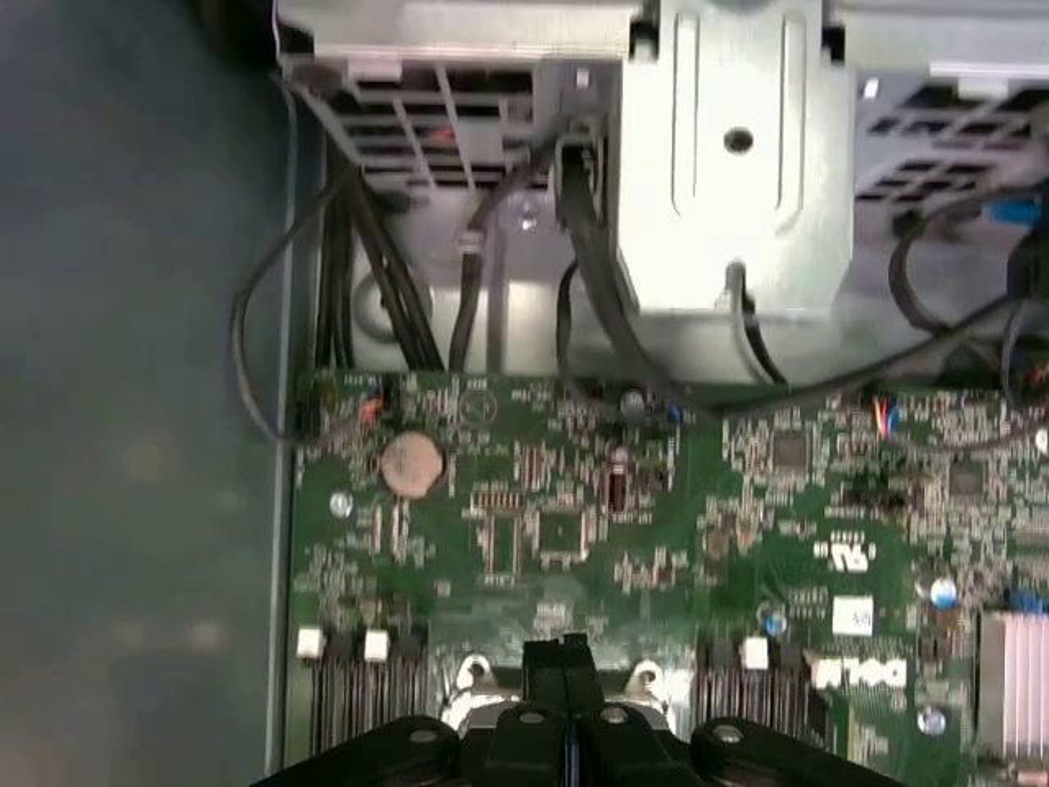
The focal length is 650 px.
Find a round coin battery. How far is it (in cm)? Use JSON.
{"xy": [412, 464], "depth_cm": 20.8}
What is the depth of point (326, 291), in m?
0.230
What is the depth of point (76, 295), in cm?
11.2
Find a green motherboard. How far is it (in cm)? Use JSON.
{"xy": [541, 525], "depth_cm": 21.3}
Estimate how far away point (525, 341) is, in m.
0.228
